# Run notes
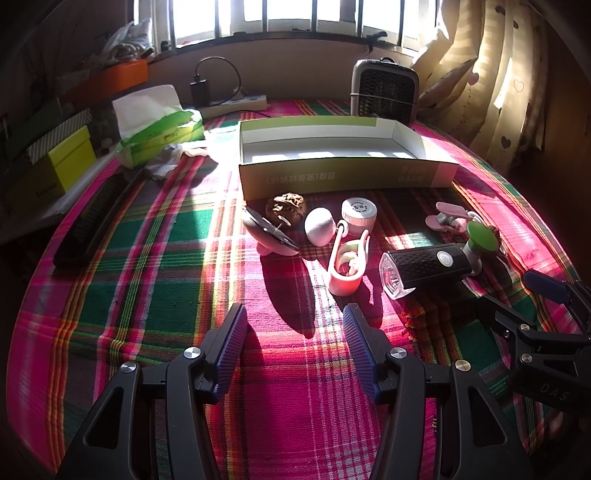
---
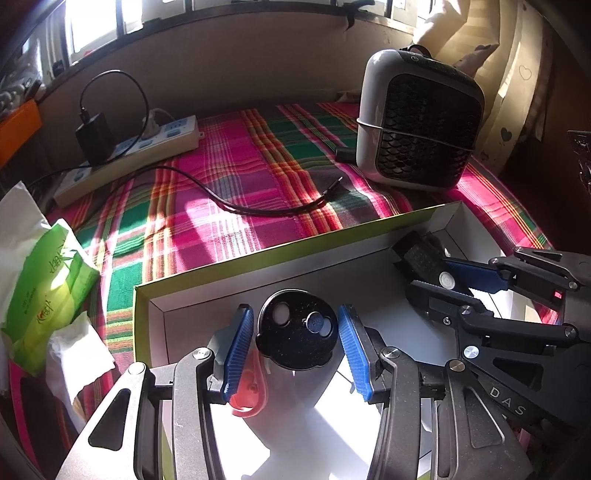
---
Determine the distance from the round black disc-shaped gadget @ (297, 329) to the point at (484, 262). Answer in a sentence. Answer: distance from the round black disc-shaped gadget @ (297, 329) to the point at (484, 262) is roughly 15.8 centimetres
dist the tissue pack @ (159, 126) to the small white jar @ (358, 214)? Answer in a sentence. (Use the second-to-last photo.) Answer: The distance from the tissue pack @ (159, 126) to the small white jar @ (358, 214) is 32.6 centimetres.
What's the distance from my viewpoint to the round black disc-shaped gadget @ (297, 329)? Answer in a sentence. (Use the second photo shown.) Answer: From the lens, the round black disc-shaped gadget @ (297, 329) is about 10.9 centimetres away.
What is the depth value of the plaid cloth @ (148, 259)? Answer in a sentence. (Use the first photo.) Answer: The range from the camera to the plaid cloth @ (148, 259) is 15.4 centimetres.
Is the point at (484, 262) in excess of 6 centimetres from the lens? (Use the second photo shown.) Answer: Yes
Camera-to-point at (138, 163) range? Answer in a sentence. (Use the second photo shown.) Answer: The depth of the point at (138, 163) is 22.7 centimetres.
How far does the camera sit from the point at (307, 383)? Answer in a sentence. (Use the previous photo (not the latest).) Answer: Looking through the camera, the point at (307, 383) is about 10.1 centimetres away.
